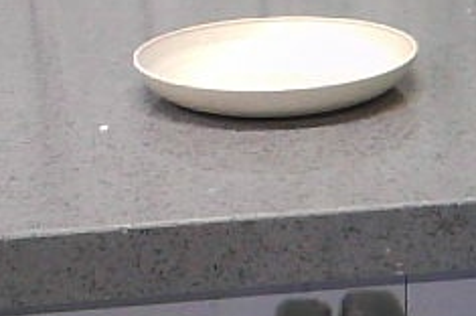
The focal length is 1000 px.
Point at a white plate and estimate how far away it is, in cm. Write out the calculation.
Position in the image: (288, 63)
Endpoints: (136, 66), (408, 66)
Apparent span = 408 - 136 = 272 px
True span ≈ 18.4 cm
Depth = focal length * true span / apparent span = 1000 * 18.4 / 272 = 67.6 cm
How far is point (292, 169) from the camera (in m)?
0.555
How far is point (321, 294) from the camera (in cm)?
52.5
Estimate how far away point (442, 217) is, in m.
0.510
